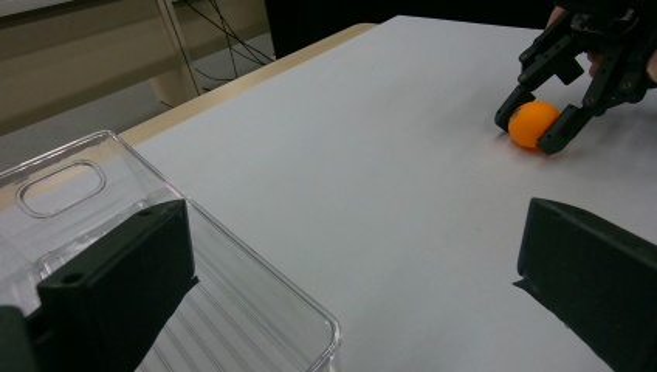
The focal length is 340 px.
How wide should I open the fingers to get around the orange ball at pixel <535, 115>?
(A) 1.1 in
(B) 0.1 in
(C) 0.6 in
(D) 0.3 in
A
